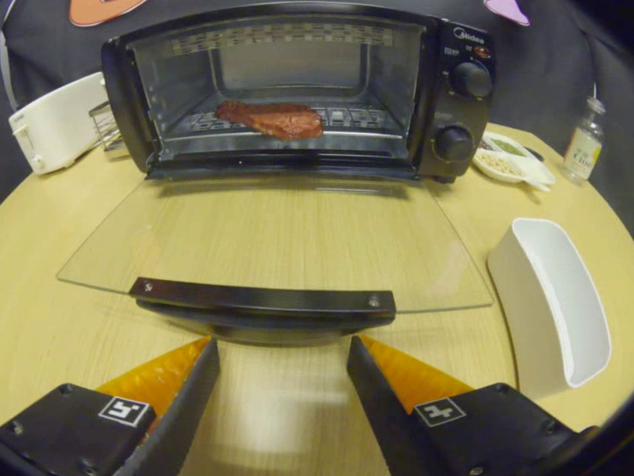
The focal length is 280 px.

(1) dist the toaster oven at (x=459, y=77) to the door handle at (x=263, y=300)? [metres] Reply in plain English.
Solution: About 0.234 m, straight-line.
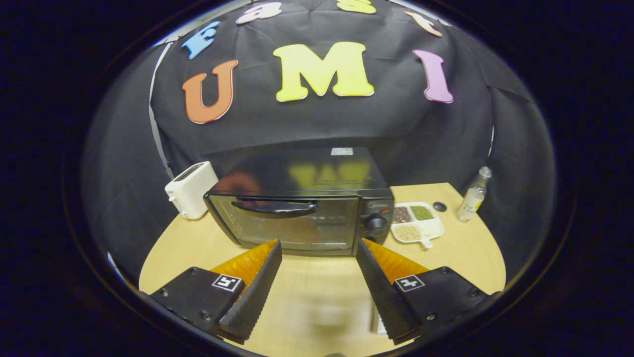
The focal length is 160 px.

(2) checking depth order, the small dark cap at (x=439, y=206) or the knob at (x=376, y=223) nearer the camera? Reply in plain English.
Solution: That's the knob.
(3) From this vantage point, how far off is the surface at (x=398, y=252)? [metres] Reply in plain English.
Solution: Around 0.306 m.
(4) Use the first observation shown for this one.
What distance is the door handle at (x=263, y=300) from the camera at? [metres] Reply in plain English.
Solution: I'd say 0.120 m.
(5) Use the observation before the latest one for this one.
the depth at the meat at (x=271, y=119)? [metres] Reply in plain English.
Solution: The depth is 0.216 m.
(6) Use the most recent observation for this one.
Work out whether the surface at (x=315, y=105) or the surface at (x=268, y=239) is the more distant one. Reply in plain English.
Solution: That's the surface at (x=315, y=105).
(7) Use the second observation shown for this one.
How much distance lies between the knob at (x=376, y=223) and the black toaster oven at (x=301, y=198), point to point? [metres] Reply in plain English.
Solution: roughly 0.118 m
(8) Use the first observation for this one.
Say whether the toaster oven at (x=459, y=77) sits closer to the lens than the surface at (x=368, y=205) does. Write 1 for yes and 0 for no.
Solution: 1
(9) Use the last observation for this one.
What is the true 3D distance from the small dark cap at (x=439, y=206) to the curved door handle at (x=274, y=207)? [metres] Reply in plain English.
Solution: I'd say 0.502 m.
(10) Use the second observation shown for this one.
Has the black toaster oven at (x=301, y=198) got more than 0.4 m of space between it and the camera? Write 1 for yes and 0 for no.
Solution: 0
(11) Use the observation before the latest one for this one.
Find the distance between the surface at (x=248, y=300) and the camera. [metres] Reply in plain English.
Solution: It's 0.120 m away.
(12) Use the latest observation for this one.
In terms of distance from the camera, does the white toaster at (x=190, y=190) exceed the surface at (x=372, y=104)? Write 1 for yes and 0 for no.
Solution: 0
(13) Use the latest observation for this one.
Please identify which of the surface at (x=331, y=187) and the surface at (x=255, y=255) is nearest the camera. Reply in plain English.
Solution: The surface at (x=255, y=255) is closer.
